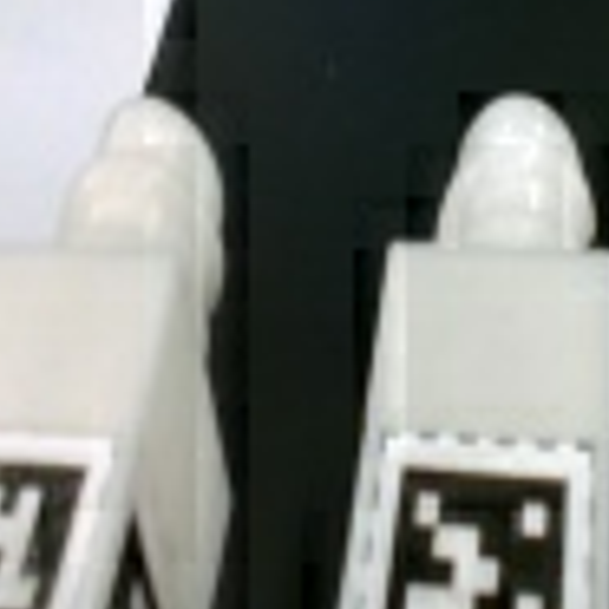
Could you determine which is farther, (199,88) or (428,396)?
(199,88)

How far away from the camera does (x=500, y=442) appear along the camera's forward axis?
0.397 ft

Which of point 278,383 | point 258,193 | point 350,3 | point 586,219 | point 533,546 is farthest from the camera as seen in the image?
point 350,3

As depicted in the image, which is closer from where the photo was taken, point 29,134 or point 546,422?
point 546,422

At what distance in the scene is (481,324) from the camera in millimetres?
130

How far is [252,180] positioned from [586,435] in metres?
0.093

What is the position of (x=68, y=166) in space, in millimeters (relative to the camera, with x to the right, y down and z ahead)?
(-44, -15, 209)

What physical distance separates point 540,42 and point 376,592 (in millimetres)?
108

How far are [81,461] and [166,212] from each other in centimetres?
3.4

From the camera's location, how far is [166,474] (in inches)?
5.55

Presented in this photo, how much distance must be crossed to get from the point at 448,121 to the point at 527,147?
0.047 meters

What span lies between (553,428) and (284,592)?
51mm

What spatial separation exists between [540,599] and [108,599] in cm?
5.1

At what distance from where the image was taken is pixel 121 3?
231mm

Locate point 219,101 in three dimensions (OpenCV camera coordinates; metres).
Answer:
(-0.016, -0.022, 0.211)

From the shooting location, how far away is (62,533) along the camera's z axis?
128mm

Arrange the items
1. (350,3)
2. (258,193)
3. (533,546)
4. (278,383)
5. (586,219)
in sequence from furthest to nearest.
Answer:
1. (350,3)
2. (258,193)
3. (278,383)
4. (586,219)
5. (533,546)

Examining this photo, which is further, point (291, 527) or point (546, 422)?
point (291, 527)

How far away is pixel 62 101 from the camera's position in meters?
0.219

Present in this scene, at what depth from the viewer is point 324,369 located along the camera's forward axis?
17.5 cm

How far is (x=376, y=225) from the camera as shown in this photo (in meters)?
0.187

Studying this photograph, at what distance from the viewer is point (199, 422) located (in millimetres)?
151

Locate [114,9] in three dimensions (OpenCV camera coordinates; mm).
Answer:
(-39, -35, 230)
